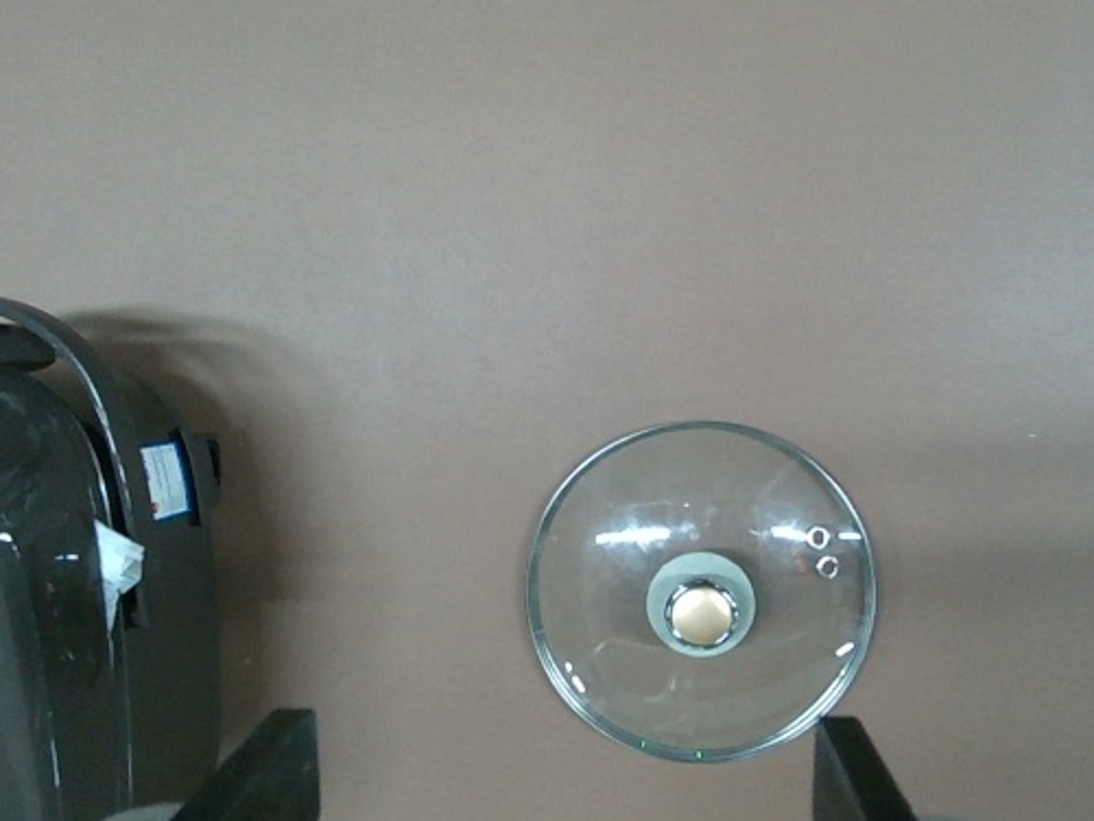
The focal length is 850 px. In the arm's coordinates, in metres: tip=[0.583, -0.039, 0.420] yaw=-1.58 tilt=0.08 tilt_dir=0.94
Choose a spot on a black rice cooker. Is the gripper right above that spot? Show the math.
Black rice cooker: at (25, 610)
Going straight down, the gripper lands at: (645, 504)
Error right in the picture ≈ -0.314 m
Error up in the picture ≈ -0.031 m
Picture right, in the arm's axes = (cos(yaw), sin(yaw)) = (cos(-1.58), sin(-1.58)) = (-0.009, -1.000)
Picture up, in the arm's axes = (-sin(yaw), cos(yaw)) = (1.000, -0.009)
Move = error right × picture right + error up × picture up = -0.314 × (-0.009, -1.000) + (-0.031) × (1.000, -0.009) = (-0.028, 0.314) m
Goal = tip + move = (0.583, -0.039) + (-0.028, 0.314) = (0.555, 0.275) m
Distance to move = √((-0.028)² + 0.314²) = 0.315 m
Lined up (within 0.02 m)? 0.315 ≥ 0.02, so no
